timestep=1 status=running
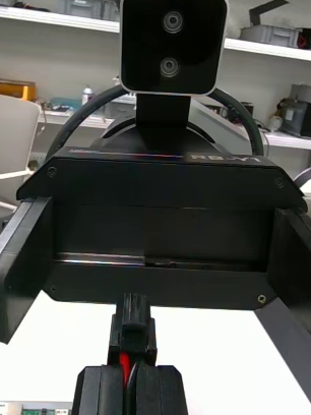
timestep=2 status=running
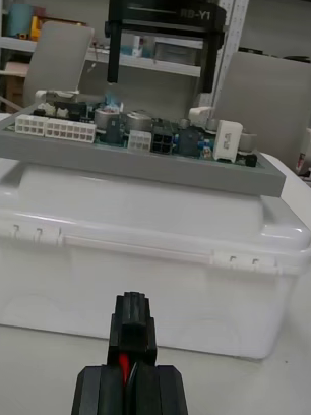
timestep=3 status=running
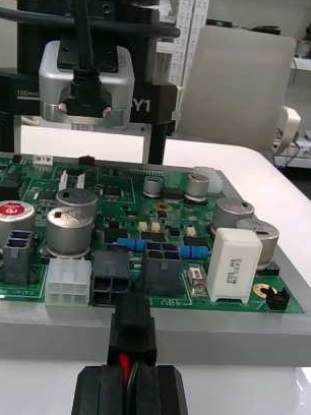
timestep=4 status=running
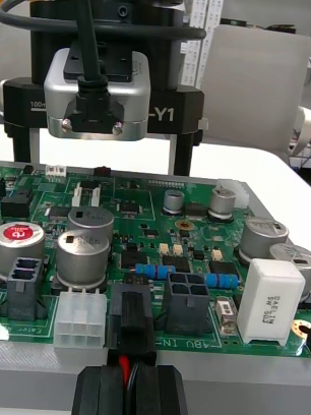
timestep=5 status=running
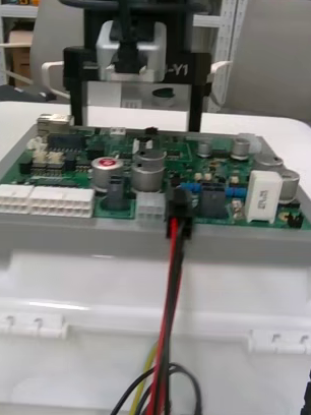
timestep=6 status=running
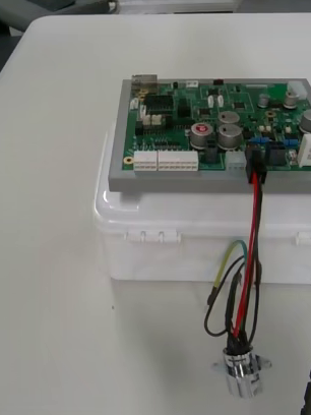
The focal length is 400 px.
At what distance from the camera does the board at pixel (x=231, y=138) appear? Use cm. Roughly 31.9cm.
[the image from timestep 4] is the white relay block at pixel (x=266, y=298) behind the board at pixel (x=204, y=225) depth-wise No.
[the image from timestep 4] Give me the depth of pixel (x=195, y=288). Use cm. Depth: 12.6cm.
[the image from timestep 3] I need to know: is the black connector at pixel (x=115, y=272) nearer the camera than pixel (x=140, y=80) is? Yes.
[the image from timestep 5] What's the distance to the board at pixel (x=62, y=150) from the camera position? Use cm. Roughly 26.6cm from the viewpoint.
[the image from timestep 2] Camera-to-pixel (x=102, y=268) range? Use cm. It's 28.3cm away.
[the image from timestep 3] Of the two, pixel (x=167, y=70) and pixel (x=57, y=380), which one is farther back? Looks like pixel (x=167, y=70).
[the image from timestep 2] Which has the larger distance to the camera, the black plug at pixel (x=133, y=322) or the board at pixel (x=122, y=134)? The board is deeper.
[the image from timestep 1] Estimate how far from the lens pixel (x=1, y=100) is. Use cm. Maybe 191.5cm.
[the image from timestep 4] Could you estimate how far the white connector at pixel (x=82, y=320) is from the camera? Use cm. About 11.3cm from the camera.
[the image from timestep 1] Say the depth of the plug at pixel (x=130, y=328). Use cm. The camera is 11.4cm from the plug at pixel (x=130, y=328).
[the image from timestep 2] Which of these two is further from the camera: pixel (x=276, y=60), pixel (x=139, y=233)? Probably pixel (x=276, y=60).
